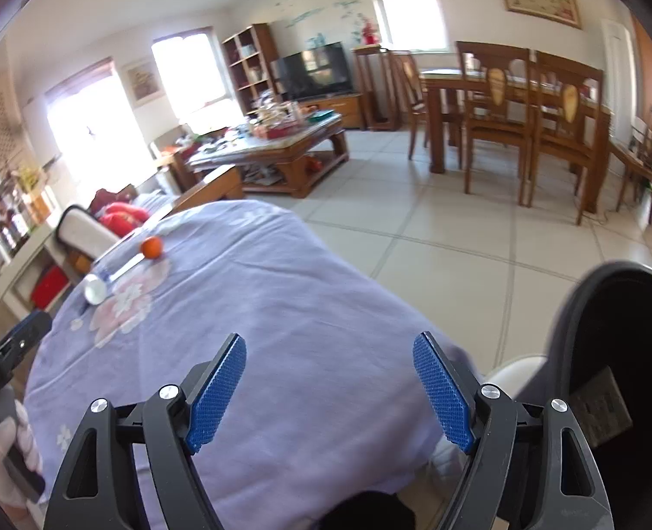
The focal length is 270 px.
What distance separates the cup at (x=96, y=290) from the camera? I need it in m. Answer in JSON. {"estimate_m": 0.305}
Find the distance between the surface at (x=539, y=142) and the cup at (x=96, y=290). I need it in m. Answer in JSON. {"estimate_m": 2.000}
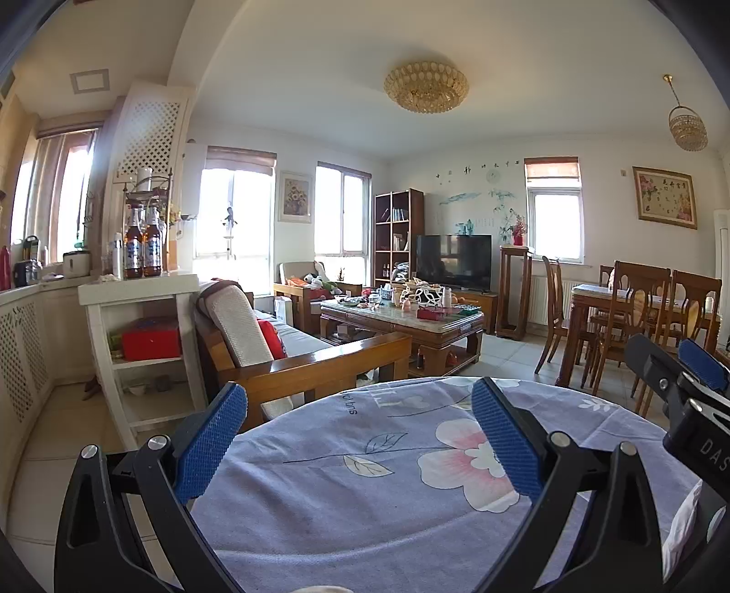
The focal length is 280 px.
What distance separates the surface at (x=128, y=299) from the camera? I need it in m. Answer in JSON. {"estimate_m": 0.718}
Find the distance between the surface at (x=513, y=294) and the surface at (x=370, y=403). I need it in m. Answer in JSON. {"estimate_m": 3.496}
